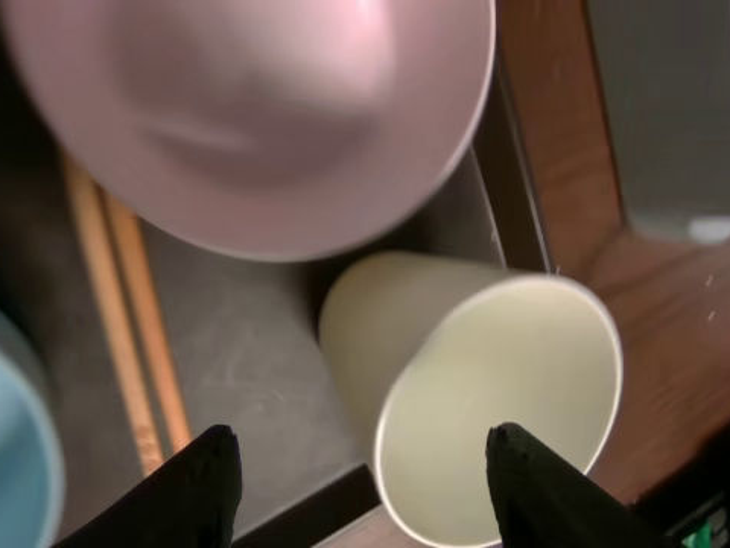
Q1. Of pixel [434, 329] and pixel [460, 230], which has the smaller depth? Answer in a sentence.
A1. Measured from the camera, the closer of pixel [434, 329] and pixel [460, 230] is pixel [434, 329].

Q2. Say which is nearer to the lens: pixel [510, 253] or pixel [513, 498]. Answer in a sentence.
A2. The nearer to the camera, of pixel [510, 253] and pixel [513, 498], is pixel [513, 498].

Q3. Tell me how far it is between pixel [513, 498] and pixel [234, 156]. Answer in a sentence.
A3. The distance separating pixel [513, 498] and pixel [234, 156] is roughly 13.5 cm.

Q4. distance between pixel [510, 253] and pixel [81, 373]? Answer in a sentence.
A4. In the real scene, pixel [510, 253] and pixel [81, 373] are separated by 17.1 cm, point to point.

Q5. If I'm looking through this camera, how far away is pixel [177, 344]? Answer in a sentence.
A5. The camera's distance to pixel [177, 344] comes out to 17.5 cm.

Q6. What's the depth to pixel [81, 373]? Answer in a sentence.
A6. Pixel [81, 373] appears at a camera distance of 16.5 cm.

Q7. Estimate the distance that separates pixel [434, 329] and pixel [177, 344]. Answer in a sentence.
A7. Pixel [434, 329] and pixel [177, 344] are 10.3 cm apart.

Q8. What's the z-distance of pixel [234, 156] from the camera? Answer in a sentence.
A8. In this image, the depth of pixel [234, 156] is roughly 16.6 cm.

